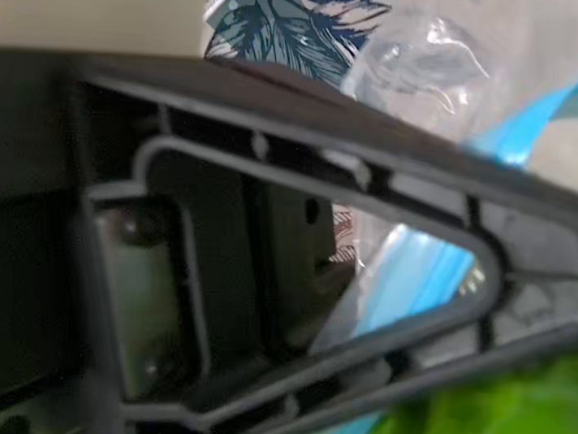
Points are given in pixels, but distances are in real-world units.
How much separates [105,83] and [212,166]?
0.066ft

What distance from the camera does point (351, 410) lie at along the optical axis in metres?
0.08

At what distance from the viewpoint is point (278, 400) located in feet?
0.29

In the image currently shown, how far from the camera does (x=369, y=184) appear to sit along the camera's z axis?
0.08 metres

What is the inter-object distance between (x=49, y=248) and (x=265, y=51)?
1.786 ft

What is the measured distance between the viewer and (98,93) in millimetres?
93

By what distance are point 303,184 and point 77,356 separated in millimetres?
51

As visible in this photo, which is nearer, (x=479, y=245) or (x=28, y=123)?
(x=479, y=245)

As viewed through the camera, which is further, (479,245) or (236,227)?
(236,227)

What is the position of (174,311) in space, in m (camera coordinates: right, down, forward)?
(-0.019, 0.015, 0.099)

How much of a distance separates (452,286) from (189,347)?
0.05m

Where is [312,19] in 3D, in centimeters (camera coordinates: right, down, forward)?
(3.0, -20.5, 60.4)

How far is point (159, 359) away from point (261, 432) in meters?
0.02

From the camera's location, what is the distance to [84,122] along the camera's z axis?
0.305 ft

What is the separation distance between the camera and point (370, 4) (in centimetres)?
60.1

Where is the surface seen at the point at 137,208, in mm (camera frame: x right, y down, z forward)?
(-24, -1, 95)

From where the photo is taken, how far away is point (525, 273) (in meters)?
0.07

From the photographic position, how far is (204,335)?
98mm

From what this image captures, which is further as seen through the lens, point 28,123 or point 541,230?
point 28,123

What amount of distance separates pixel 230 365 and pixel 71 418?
2.9cm

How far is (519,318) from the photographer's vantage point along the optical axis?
70 millimetres
